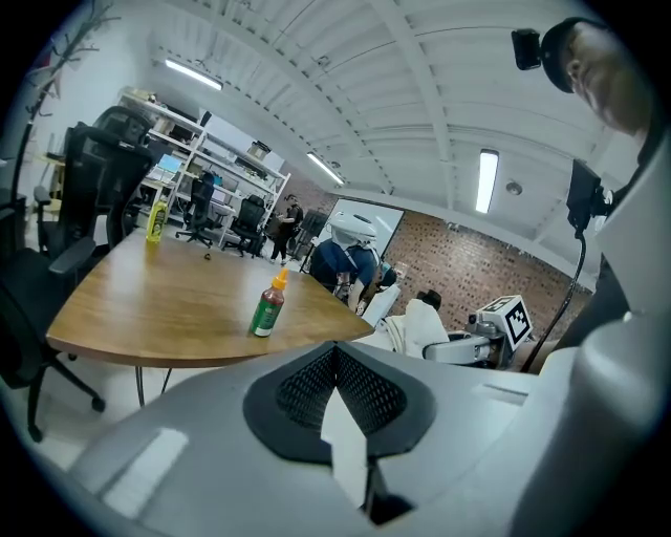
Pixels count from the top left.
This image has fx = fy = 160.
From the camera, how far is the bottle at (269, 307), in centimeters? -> 34.3cm
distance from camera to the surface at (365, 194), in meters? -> 4.211m
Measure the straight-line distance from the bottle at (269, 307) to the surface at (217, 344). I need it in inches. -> 5.5in
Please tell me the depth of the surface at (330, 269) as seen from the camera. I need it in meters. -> 1.278m
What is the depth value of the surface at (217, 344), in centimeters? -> 26.3cm
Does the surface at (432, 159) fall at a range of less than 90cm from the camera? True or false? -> false
